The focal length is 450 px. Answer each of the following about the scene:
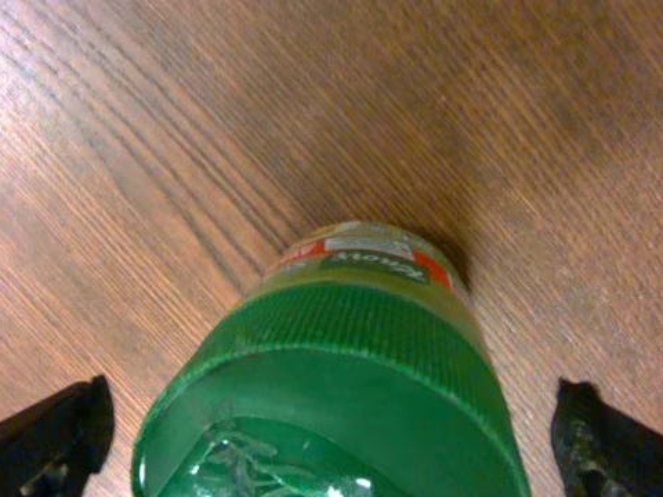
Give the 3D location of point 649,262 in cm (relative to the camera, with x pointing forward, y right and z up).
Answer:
(13.1, 9.2, -0.4)

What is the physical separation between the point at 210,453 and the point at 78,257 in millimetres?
121

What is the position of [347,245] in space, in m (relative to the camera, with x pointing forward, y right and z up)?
(0.113, 0.004, 0.001)

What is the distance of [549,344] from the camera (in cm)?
14.2

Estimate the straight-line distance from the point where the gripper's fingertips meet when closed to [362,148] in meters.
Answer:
0.08

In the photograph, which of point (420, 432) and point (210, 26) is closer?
point (420, 432)

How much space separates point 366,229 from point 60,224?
11.3cm

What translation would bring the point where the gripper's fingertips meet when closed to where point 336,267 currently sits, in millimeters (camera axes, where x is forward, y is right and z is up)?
(4, 4, 31)

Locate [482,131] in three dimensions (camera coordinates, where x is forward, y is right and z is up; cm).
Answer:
(12.9, 4.3, 3.3)

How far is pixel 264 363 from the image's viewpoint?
0.07 metres

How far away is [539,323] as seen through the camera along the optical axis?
14.1 centimetres

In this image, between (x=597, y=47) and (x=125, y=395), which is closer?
(x=597, y=47)

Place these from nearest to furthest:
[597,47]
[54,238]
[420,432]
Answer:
[420,432], [597,47], [54,238]

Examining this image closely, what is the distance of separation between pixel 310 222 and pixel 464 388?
83 mm

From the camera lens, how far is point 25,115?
15.0cm

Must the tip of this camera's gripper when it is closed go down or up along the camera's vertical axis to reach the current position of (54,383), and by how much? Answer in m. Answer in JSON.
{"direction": "down", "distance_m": 0.020}

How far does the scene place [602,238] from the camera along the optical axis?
5.18 inches

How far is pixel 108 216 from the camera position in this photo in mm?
155

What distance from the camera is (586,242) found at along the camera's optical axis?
0.435 feet

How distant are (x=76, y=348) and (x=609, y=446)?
0.18 metres

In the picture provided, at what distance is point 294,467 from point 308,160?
9.4 centimetres

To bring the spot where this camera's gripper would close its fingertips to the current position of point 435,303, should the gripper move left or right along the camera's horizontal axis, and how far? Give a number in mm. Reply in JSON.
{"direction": "right", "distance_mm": 25}

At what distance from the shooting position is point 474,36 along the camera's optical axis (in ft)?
0.40

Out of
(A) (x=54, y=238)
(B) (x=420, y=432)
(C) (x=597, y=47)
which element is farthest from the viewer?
(A) (x=54, y=238)

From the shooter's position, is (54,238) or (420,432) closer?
(420,432)

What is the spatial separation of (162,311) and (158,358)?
20 mm

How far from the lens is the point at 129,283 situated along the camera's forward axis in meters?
0.16
